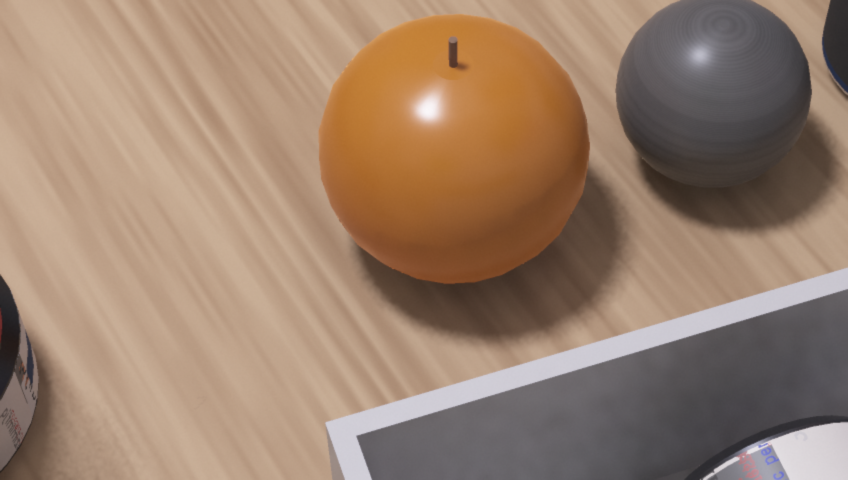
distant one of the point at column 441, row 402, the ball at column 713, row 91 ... ball at column 713, row 91
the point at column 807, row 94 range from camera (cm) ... 52.4
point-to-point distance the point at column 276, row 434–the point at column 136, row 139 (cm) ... 12.2
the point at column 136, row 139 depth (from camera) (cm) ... 57.0
